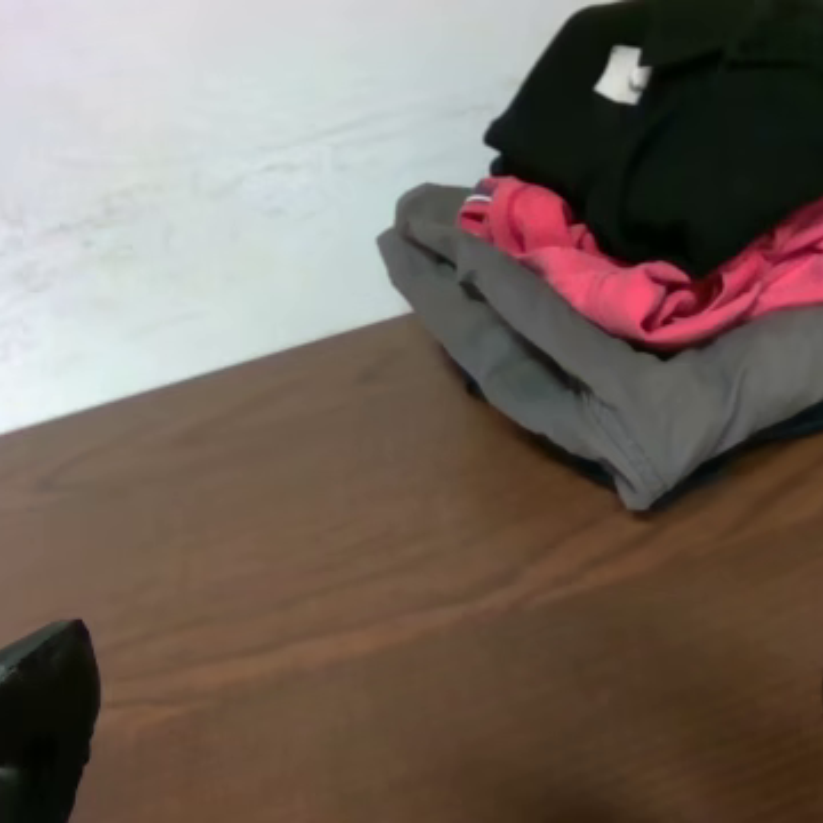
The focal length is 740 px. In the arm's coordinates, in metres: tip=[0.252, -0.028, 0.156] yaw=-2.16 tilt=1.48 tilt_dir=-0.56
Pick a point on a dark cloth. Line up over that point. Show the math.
Dark cloth: pixel (769, 115)
Where the gripper would land: below the image
Offset right in the image ≈ 0.139 m
Offset up in the image ≈ 0.280 m
Image right, in the arm's axes = (cos(yaw), sin(yaw)) = (cos(-2.16), sin(-2.16)) = (-0.556, -0.831)
Image up, in the arm's axes = (-sin(yaw), cos(yaw)) = (0.831, -0.556)
Move = offset right · image right + offset up · image up = 0.139 · (-0.556, -0.831) + 0.280 · (0.831, -0.556) = (0.155, -0.271) m
Goal = tip + move = (0.252, -0.028) + (0.155, -0.271) = (0.407, -0.299) m
Distance to move = √(0.155² + (-0.271)²) = 0.312 m
Lined up already (within 0.02 m)? 0.312 ≥ 0.02, so no
